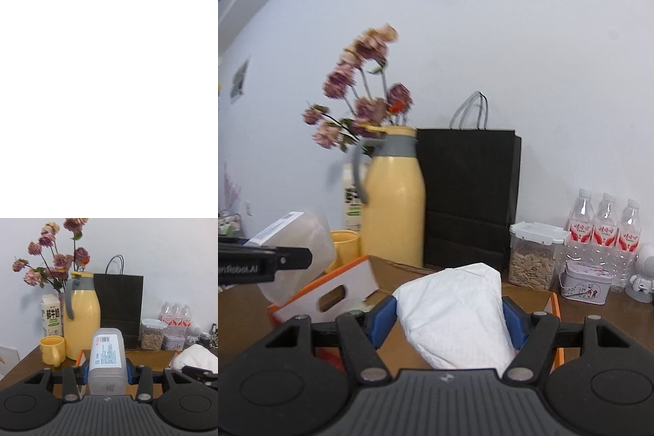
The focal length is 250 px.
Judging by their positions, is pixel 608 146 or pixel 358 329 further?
pixel 608 146

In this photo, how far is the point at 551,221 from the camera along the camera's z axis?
0.570 metres

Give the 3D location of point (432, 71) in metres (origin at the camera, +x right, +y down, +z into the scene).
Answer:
(-0.016, -0.429, 0.643)

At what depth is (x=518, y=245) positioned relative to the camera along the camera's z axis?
0.494 m

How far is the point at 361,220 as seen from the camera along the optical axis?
1.670 feet

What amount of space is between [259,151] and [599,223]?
163.2cm

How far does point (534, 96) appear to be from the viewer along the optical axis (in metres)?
0.536

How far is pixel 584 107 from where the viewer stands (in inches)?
19.02

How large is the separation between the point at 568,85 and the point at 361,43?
0.474 metres

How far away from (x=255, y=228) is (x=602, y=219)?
1.764 metres

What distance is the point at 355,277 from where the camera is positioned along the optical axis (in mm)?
399

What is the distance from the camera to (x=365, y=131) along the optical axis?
541 millimetres

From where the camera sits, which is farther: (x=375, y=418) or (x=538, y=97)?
(x=538, y=97)

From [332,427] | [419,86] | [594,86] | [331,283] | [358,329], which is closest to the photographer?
[332,427]

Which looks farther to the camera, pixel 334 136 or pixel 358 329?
pixel 334 136

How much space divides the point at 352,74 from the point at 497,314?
0.573 m

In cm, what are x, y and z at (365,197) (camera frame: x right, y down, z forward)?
(-13.4, -4.0, 46.8)

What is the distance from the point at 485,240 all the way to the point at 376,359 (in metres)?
0.493

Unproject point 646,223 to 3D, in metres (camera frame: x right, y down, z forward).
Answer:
(0.511, 0.000, 0.451)

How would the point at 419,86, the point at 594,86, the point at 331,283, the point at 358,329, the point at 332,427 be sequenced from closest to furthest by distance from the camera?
the point at 332,427 < the point at 358,329 < the point at 331,283 < the point at 594,86 < the point at 419,86

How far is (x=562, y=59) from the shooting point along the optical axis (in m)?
0.478

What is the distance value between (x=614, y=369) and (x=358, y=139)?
2.310 feet

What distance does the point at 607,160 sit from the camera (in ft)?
1.577
